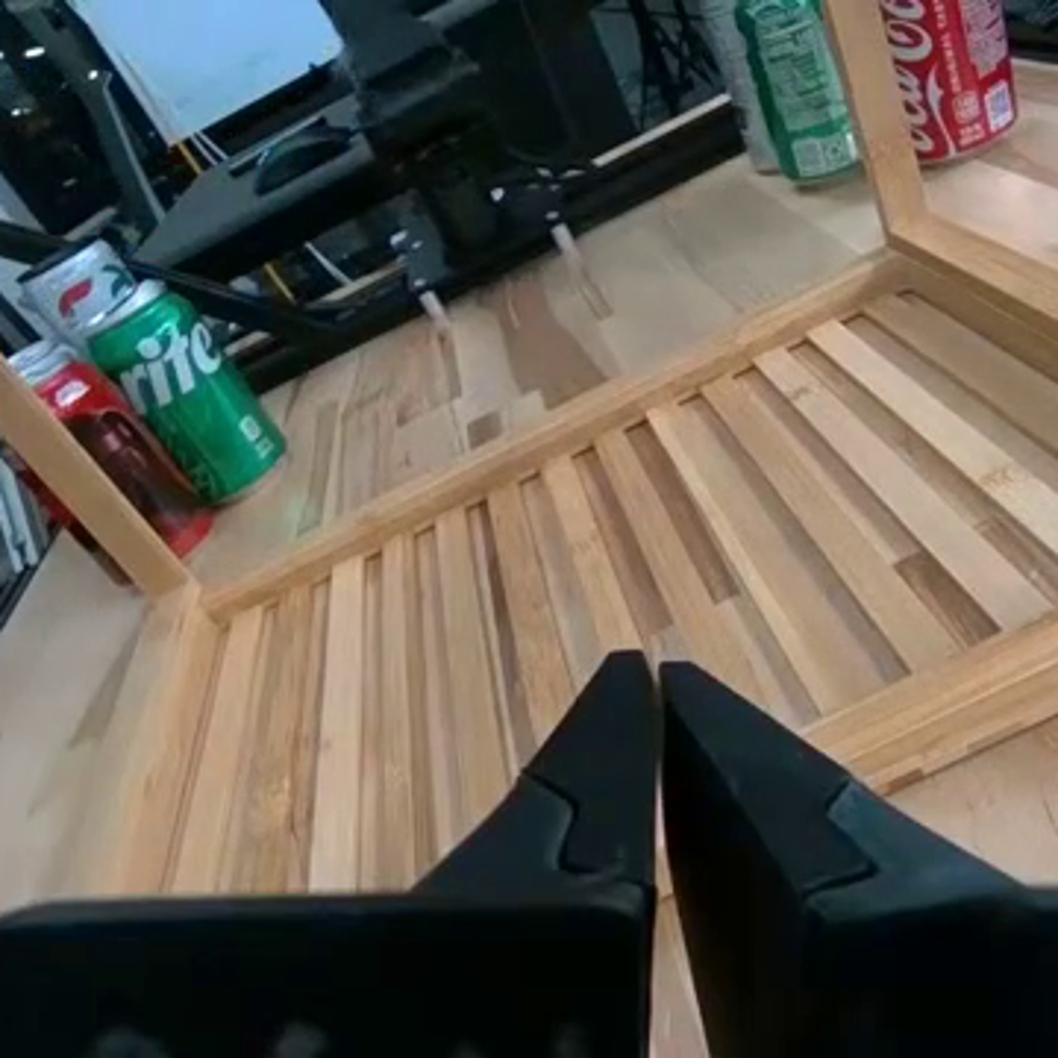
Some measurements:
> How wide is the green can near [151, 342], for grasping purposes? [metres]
0.054 metres
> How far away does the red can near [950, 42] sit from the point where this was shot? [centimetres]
47.4 centimetres
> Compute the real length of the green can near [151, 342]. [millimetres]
121 millimetres
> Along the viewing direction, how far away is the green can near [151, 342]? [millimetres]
516 millimetres
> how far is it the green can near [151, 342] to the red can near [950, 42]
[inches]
17.6 inches
